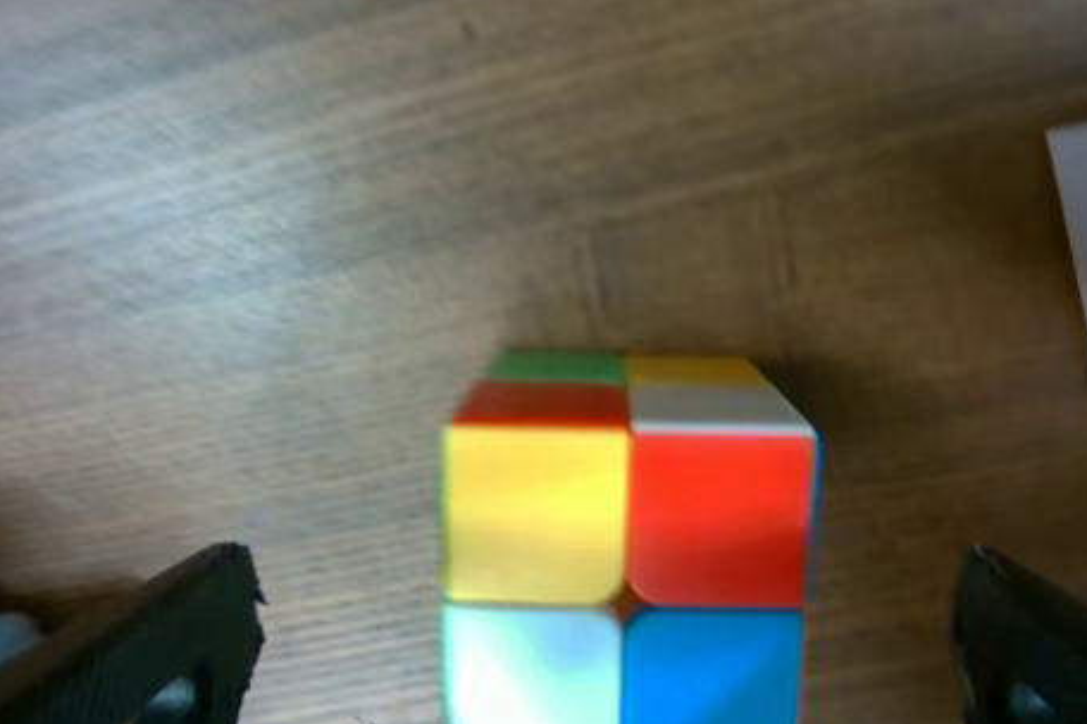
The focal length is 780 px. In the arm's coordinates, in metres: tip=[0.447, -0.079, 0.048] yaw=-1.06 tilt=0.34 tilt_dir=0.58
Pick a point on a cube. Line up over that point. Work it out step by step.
Cube: pixel (630, 510)
Where the gripper would land: (602, 549)
Offset right in the image ≈ 0.003 m
Offset up in the image ≈ 0.005 m
Image right, in the arm's axes = (cos(yaw), sin(yaw)) = (cos(-1.06), sin(-1.06)) = (0.489, -0.872)
Image up, in the arm's axes = (-sin(yaw), cos(yaw)) = (0.872, 0.489)
Move = offset right × image right + offset up × image up = 0.003 × (0.489, -0.872) + 0.005 × (0.872, 0.489) = (0.006, 0.000) m
Target = tip + move = (0.447, -0.079) + (0.006, 0.000) = (0.453, -0.079) m
Distance to move = √(0.006² + 0.000²) = 0.006 m
Lined up already (within 0.02 m)? 0.006 < 0.02, so yes
